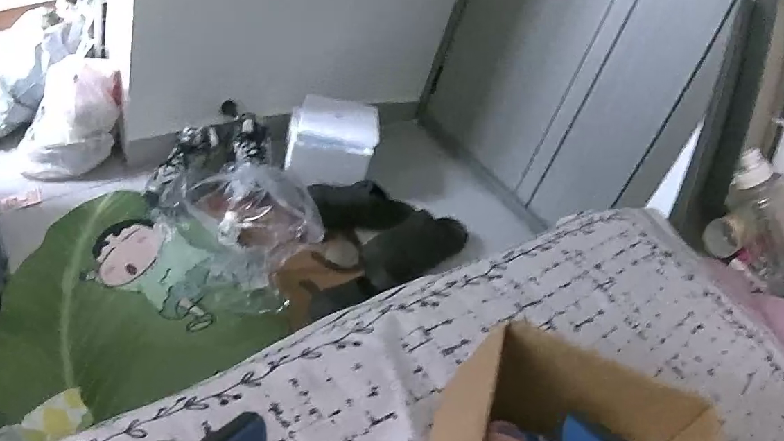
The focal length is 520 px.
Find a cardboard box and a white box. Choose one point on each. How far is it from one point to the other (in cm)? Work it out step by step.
Cardboard box: at (525, 376), depth ≈ 30.4 cm
White box: at (332, 135), depth ≈ 115.3 cm
Difference across the image ≈ 49.6 cm
Depth difference = 115.3 - 30.4 = 84.9 cm
Distance = √(difference across the image² + depth difference²) = √(49.6² + 84.9²) = 98.3 cm
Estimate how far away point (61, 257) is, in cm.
84.2
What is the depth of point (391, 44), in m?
1.336
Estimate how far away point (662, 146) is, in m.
1.062
